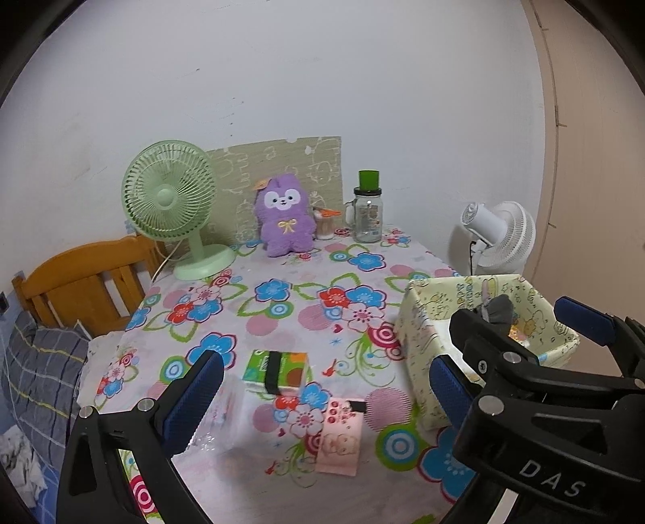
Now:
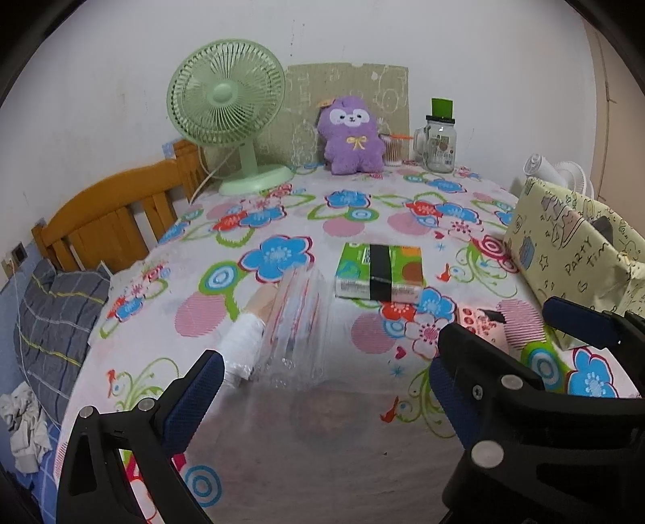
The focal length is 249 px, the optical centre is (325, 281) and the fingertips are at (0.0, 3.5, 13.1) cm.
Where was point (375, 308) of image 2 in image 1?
[270, 400]
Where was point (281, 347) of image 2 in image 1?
[207, 427]
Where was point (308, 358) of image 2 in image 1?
[223, 434]
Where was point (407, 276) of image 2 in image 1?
[289, 380]
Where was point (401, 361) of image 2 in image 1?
[281, 438]
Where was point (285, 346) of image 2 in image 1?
[209, 427]
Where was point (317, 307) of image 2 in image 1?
[230, 402]
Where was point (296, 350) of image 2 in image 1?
[215, 430]
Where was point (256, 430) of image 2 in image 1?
[197, 473]
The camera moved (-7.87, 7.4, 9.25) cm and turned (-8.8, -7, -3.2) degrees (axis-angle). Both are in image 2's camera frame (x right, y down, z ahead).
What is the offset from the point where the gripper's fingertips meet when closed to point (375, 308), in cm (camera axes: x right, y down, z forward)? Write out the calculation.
In image 1: (270, 400)
Lens distortion: too large to triangulate
Depth ~ 20.0 cm
Right of the camera = (x - centre x) * depth / focal length = (375 - 325) * 20.0 / 249 = 4.0 cm
Down from the camera = (y - centre y) * depth / focal length = (308 - 281) * 20.0 / 249 = 2.2 cm
From the fingertips = (right, down, depth) - fingertips = (4.0, 2.2, 20.0) - (0.0, 3.5, 13.1) = (4.0, -1.3, 6.9) cm
Is that point where the fingertips would close? no
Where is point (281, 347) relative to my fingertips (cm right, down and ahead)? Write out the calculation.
In image 1: (207, 427)
Lens distortion: too large to triangulate
Depth ~ 15.1 cm
Right of the camera = (x - centre x) * depth / focal length = (281 - 325) * 15.1 / 249 = -2.7 cm
Down from the camera = (y - centre y) * depth / focal length = (347 - 281) * 15.1 / 249 = 4.0 cm
From the fingertips = (right, down, depth) - fingertips = (-2.7, 4.0, 15.1) - (0.0, 3.5, 13.1) = (-2.7, 0.5, 2.0) cm
Is that point where the fingertips would close? no
